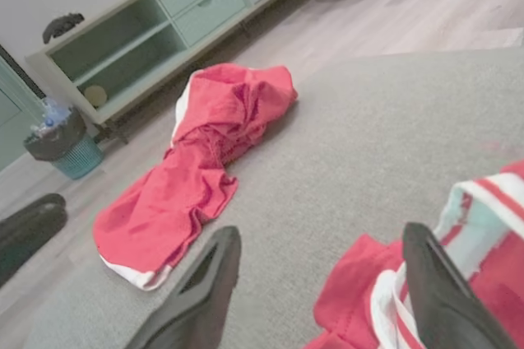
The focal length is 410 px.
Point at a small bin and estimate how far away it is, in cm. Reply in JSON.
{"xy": [64, 146], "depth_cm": 169.1}
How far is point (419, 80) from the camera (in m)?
0.366
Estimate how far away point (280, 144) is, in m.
0.386
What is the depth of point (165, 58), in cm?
203.2
